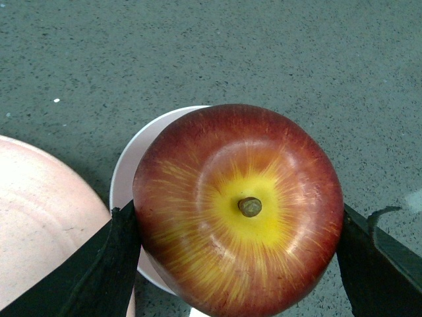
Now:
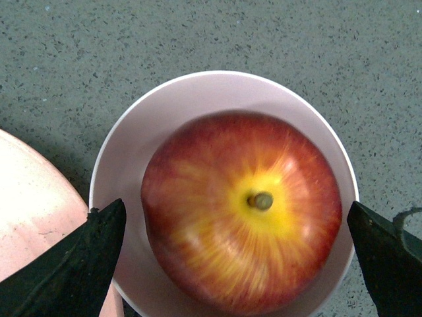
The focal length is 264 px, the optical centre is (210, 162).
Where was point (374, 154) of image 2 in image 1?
hidden
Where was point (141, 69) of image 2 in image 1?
[141, 101]
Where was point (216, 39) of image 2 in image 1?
[200, 76]
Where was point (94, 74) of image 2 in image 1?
[104, 104]
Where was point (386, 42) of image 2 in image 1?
[334, 79]
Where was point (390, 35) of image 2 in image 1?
[337, 74]
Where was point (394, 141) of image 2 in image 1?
[341, 156]
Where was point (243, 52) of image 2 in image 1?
[222, 87]
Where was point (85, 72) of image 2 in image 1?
[96, 103]
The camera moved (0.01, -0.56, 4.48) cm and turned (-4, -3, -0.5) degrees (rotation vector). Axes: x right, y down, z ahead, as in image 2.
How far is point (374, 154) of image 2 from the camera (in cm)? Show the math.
In image 1: hidden, so can't triangulate
Depth by eye ≈ 18.1 cm
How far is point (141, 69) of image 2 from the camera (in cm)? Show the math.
In image 1: (141, 101)
Lens distortion: small
Corrected for the turn = (141, 101) rotated by (4, 3, 0.5) degrees = (155, 82)
Shift in x = 155 − 141 = 14 px
Pixels from centre = 155 − 210 = -55 px
Depth = (focal length × move right − pixels from centre × move ahead) ÷ shift = (264 × 0.01 − (-55) × 4.48) ÷ 14 = (2.64 − (-246.4)) ÷ 14 = 249.04 ÷ 14 = 17.8 cm
